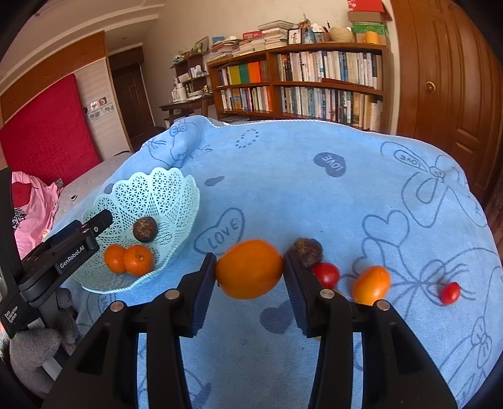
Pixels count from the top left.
camera to the blue towel distance pls
Answer:
23.3 cm.
How broad is the orange near (248, 270)?
Answer:
4.1 cm.
What depth does the camera see the dark fruit near (145, 230) at?
Answer:
23.9 cm.
How distant is the dark fruit near (145, 230) from the blue towel near (392, 202)?
Answer:
35.9 cm.
What's the distance to the orange near (248, 270) from the camera position?
Answer:
10.4 cm.
